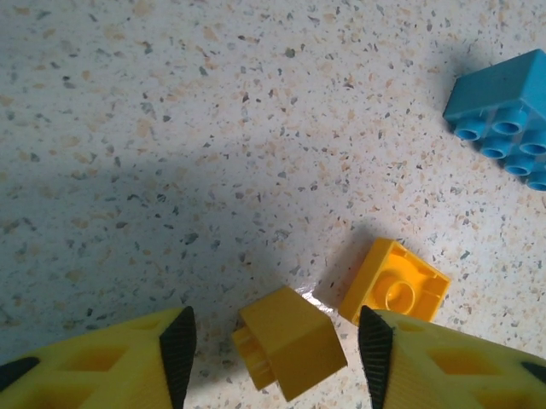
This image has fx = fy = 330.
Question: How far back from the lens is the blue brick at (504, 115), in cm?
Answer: 11.5 centimetres

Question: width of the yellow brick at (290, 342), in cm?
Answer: 2.7 centimetres

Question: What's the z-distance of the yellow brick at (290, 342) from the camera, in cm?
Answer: 8.4 centimetres

